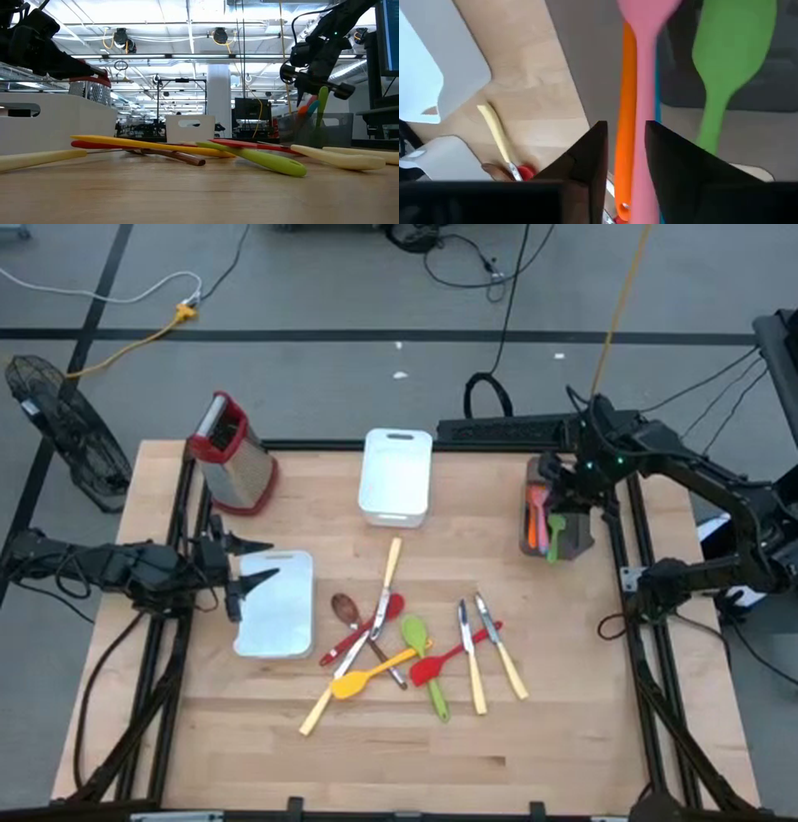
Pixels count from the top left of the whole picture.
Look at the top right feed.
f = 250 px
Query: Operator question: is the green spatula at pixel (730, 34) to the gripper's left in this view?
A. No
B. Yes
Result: A
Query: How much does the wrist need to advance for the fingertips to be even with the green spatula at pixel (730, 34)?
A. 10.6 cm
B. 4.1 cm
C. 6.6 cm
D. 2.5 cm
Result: B
